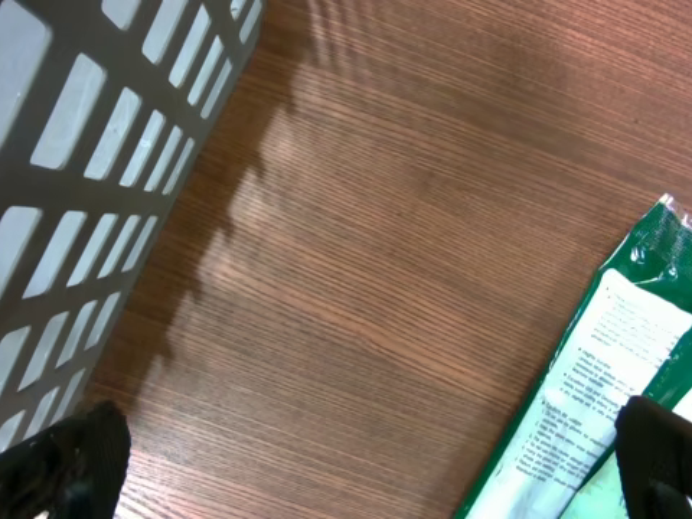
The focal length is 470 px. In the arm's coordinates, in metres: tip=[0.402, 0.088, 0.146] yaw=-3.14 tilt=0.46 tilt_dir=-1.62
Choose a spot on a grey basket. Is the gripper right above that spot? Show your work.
Grey basket: pixel (69, 91)
Going straight down, the gripper lands at: (363, 324)
Offset right in the picture ≈ -0.067 m
Offset up in the picture ≈ 0.070 m
Picture right, in the arm's axes = (cos(yaw), sin(yaw)) = (cos(-3.14), sin(-3.14)) = (-1.000, -0.002)
Picture up, in the arm's axes = (-sin(yaw), cos(yaw)) = (0.002, -1.000)
Move = offset right × picture right + offset up × picture up = -0.067 × (-1.000, -0.002) + 0.070 × (0.002, -1.000) = (0.067, -0.070) m
New position = tip + move = (0.402, 0.088) + (0.067, -0.070) = (0.469, 0.018) m
Length of the move = √(0.067² + (-0.070)²) = 0.097 m
Lined up (within 0.02 m)? 0.097 ≥ 0.02, so no
